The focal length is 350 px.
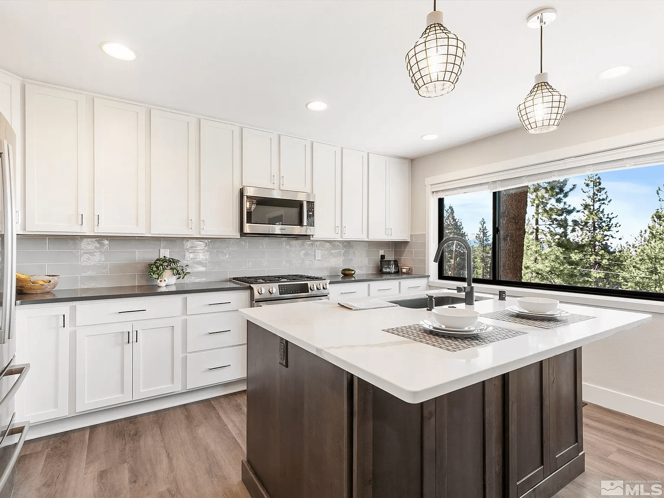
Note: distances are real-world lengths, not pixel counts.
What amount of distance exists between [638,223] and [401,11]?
248 centimetres

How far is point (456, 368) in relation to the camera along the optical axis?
3.15 feet

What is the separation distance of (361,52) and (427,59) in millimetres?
1064

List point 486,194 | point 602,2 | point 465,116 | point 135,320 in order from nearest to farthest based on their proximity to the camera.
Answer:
point 602,2, point 135,320, point 465,116, point 486,194

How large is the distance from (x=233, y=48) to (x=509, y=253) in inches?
122

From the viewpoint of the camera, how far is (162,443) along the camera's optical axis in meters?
2.23

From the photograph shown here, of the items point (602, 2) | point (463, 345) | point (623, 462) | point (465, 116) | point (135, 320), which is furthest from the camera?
point (465, 116)

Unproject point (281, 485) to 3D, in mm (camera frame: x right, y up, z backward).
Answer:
(-216, -1012, -1512)

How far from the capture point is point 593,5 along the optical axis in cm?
170

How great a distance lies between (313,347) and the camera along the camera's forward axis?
116 cm

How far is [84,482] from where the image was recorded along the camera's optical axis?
186 centimetres

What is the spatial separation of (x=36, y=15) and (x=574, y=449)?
3.50 metres

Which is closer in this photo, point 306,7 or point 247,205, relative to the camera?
point 306,7

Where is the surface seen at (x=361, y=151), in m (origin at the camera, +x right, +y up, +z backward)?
(0.34, 1.14, -4.11)

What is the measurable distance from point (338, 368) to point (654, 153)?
9.42ft

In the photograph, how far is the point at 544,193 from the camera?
3.33 m

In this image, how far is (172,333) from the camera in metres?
2.70

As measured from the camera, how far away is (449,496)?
1270 millimetres

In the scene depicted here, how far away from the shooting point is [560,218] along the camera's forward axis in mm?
3223

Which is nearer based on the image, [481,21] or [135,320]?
[481,21]

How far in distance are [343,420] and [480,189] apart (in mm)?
3264

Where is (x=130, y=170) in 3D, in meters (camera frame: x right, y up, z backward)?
(-1.58, 0.62, -2.78)

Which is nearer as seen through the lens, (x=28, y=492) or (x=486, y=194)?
(x=28, y=492)
